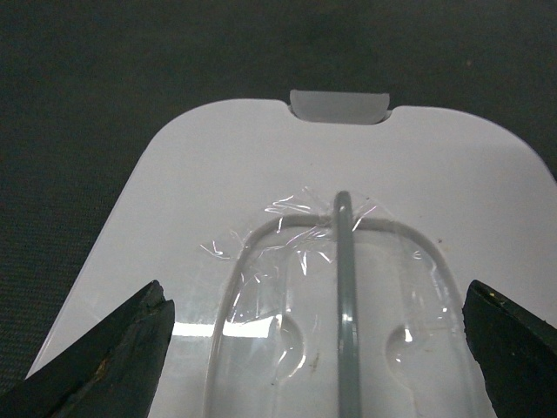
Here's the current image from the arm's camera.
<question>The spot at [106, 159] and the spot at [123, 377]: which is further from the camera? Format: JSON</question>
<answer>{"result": "spot at [106, 159]"}</answer>
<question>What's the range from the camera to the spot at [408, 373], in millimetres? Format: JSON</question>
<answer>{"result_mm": 128}</answer>
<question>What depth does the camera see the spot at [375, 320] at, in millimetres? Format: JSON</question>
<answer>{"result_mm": 140}</answer>
